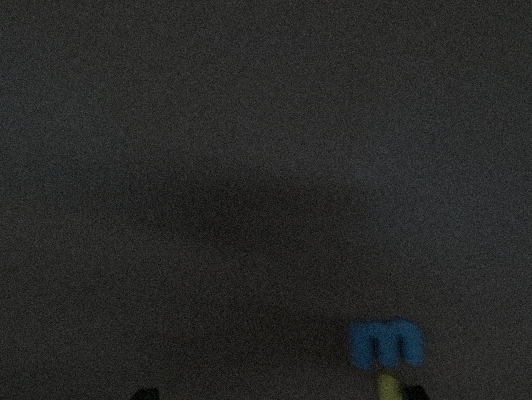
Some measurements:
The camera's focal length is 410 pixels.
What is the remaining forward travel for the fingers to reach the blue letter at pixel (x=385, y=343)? 5.0 cm
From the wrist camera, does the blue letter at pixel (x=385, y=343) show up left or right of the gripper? Right
